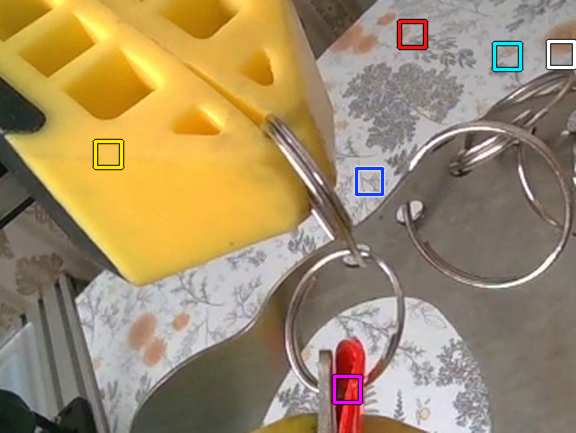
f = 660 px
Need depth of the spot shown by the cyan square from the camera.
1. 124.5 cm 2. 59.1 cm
2.
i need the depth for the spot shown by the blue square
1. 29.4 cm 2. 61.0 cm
2.
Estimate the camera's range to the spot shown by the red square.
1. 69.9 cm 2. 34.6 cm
1.
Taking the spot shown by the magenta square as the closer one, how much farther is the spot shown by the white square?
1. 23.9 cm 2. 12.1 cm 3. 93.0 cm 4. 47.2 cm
4.
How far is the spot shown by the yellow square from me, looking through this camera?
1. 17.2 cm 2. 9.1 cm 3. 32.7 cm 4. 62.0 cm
2.
